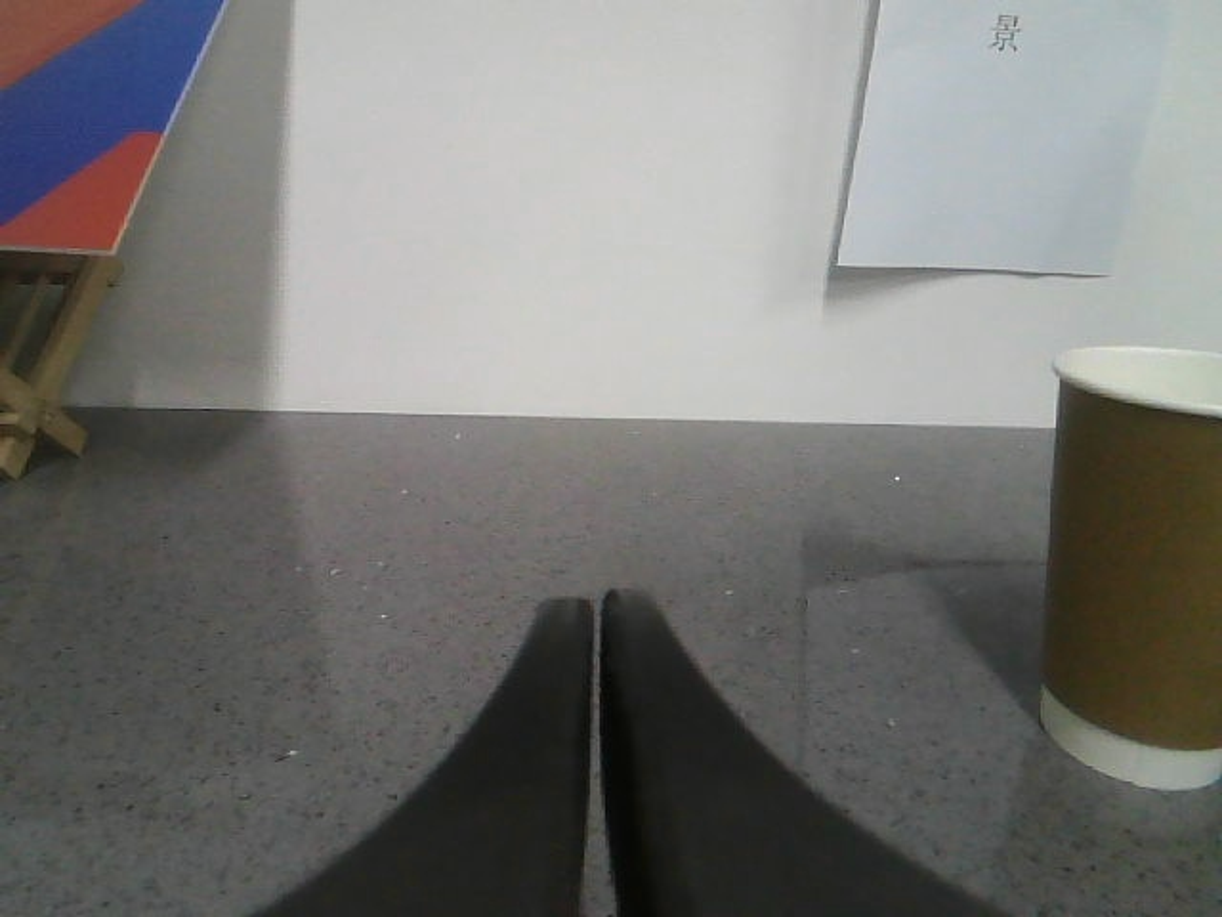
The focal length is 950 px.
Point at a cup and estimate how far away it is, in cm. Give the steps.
Pixel: (1135, 564)
Edge pixels: (1130, 348), (1130, 782)
Apparent size = 782 - 348 = 434 px
Physical size ~ 14.8 cm
Distance = focal length * physical size / apparent size = 950 * 14.8 / 434 = 32.4 cm
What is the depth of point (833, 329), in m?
0.687
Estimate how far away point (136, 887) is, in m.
0.256
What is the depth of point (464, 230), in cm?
66.5
